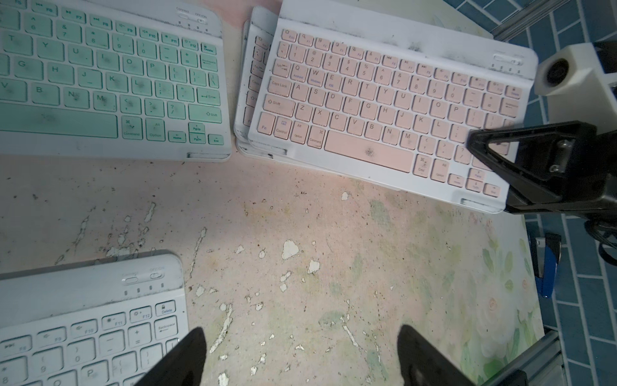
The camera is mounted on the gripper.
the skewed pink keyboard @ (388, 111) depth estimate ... 209 mm
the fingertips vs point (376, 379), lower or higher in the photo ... higher
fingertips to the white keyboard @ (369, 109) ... right: 64 mm, then up: 67 mm, then forward: 162 mm
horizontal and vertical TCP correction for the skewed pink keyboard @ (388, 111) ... right: 82 mm, then up: 65 mm
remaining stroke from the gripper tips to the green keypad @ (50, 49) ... 134 mm
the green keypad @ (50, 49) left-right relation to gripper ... left
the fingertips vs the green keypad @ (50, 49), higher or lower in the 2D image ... lower
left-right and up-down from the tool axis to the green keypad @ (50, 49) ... left: 193 mm, then up: 111 mm
